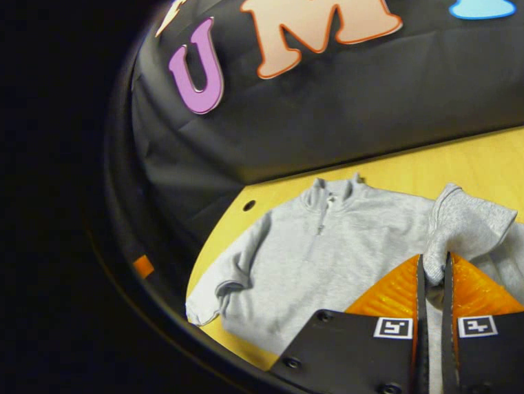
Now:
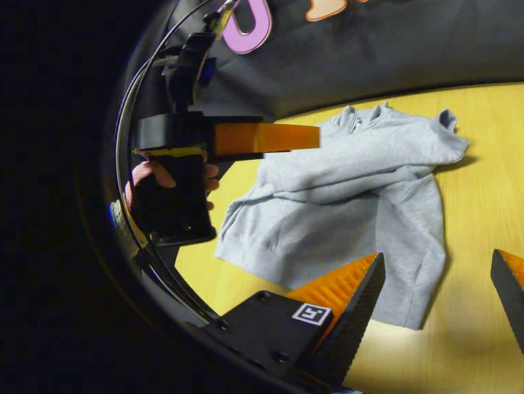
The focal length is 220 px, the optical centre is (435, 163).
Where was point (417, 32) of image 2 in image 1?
[382, 86]
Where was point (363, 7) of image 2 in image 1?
[320, 59]
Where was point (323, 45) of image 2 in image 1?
[282, 105]
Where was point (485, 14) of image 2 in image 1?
[455, 59]
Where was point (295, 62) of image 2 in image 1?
[257, 125]
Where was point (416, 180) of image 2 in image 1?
hidden
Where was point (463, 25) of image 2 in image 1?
[431, 74]
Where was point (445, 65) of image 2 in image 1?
[416, 122]
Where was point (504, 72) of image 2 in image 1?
[480, 122]
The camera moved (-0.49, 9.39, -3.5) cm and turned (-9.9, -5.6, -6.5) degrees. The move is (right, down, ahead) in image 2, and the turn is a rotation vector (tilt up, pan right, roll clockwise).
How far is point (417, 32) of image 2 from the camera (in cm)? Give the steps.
Same point in image 1: (382, 86)
Lens distortion: too large to triangulate
Depth by eye ~ 48.0 cm
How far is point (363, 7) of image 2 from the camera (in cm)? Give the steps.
Same point in image 1: (320, 59)
Lens distortion: too large to triangulate
Depth by eye ~ 41.7 cm
